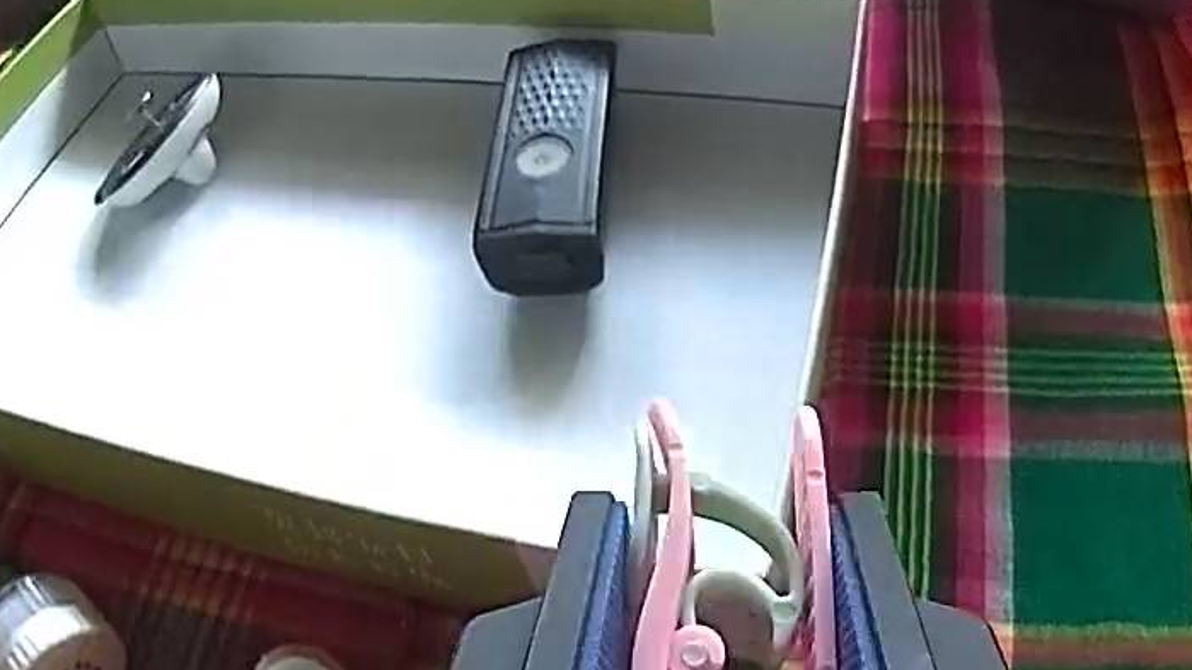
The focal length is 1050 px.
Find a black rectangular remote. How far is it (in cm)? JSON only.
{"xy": [546, 167], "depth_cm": 22.3}
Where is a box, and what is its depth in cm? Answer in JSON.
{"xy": [280, 358], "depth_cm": 22.1}
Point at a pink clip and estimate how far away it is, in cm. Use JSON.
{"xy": [669, 652], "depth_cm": 10.4}
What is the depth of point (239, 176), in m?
0.264
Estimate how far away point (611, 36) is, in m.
0.259
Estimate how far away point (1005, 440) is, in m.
0.198
